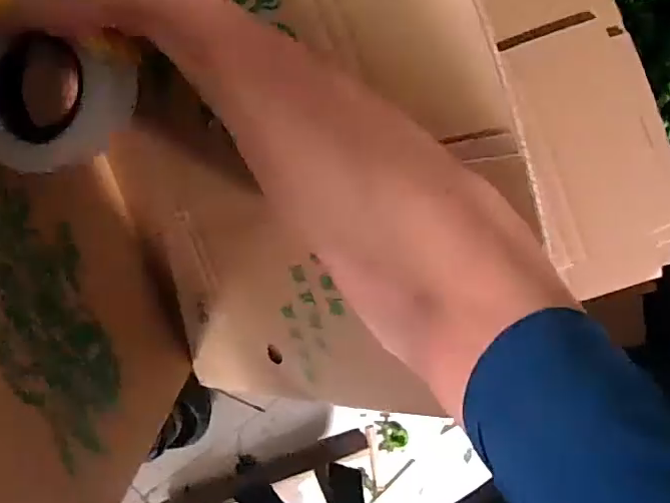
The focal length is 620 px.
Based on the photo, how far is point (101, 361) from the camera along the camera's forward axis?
1.386 feet

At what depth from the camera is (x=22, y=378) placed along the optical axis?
0.325 m

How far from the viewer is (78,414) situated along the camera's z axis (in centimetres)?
36.8

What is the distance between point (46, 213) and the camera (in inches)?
16.08

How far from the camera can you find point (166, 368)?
0.543 metres

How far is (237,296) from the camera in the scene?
1.693ft

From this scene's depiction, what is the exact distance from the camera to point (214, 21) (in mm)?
293

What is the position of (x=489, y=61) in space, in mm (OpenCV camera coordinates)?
(81, -100, 303)

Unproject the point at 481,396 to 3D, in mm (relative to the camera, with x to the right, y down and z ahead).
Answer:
(63, 59, 249)

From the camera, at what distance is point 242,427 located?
72.7 cm

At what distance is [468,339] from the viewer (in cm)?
27.3

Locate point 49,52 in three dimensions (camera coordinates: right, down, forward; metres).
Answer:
(-0.195, -0.146, 0.385)
